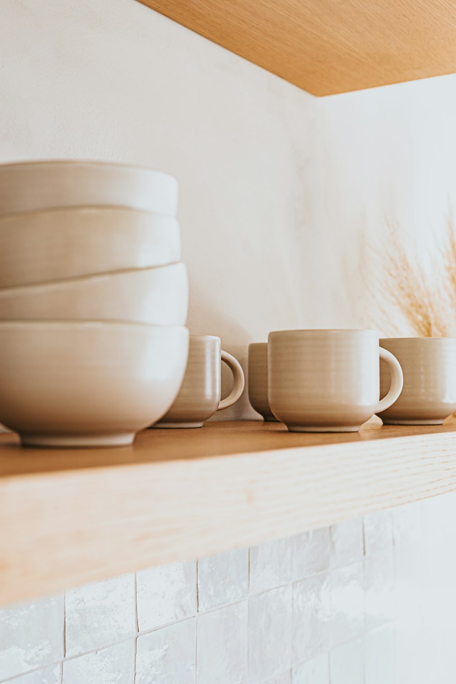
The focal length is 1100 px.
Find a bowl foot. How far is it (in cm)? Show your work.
Position in the image: (78, 440)
Opposite edges: (20, 440), (134, 437)
Size in pixels = √((134 − 20)² + (440 − 437)²) = 114 px
Real size ≈ 7.6 cm
Depth = focal length × real size ÷ size in pixels = 1100 × 7.6 ÷ 114 = 73.3 cm
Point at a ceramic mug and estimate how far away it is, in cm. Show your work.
Position in the image: (328, 379)
Opposite edges: (268, 377), (402, 380)
Size in pixels = √((402 − 268)² + (380 − 377)²) = 134 px
Real size ≈ 11.0 cm
Depth = focal length × real size ÷ size in pixels = 1100 × 11.0 ÷ 134 = 90.3 cm
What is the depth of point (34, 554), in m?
0.615
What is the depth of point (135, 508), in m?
0.657
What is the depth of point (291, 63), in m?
1.216
